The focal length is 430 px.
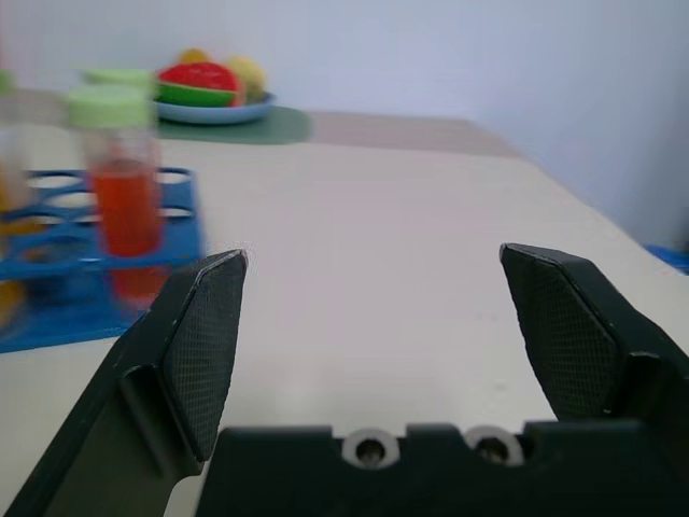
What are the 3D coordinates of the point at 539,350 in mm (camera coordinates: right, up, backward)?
(41, -19, -87)

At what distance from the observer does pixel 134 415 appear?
2.37 inches

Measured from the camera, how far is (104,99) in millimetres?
178

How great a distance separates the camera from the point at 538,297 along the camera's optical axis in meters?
0.086

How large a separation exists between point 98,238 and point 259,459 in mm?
218

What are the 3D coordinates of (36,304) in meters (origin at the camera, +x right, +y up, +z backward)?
(-0.162, -0.026, -0.223)

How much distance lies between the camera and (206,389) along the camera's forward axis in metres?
0.075

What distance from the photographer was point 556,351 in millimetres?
80

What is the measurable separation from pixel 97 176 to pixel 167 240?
0.049 metres

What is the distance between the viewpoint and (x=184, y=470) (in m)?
0.070

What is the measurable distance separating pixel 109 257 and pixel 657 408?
220mm

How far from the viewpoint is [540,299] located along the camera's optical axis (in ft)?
0.282

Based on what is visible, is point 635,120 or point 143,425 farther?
point 635,120

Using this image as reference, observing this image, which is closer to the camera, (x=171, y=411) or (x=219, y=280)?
(x=171, y=411)

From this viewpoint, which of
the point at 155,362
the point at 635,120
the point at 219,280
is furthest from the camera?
the point at 635,120

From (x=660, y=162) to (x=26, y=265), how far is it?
1.014 meters

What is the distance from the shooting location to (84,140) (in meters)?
0.186

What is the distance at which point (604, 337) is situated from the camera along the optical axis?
6.6cm

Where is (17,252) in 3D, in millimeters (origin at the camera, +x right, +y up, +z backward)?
(-159, 1, -207)

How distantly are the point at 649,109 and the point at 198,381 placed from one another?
964mm

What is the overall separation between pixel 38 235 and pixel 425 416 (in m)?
0.217

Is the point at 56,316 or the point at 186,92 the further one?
the point at 186,92

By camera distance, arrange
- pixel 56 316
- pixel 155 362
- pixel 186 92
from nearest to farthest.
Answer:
pixel 155 362 → pixel 56 316 → pixel 186 92
